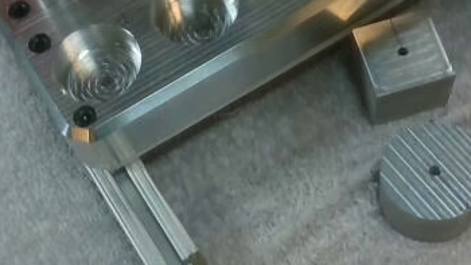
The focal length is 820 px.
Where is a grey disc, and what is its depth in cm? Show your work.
Location: (435, 170)
Edges: (414, 238), (451, 125)
Span in the image = √((451 − 414)² + (238 − 125)²) = 119 px
Actual span ≈ 5.5 cm
Depth = focal length × actual span / span in the image = 820 × 5.5 / 119 = 37.9 cm
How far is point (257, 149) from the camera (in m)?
0.414
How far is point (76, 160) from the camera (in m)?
0.420
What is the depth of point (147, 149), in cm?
39.0
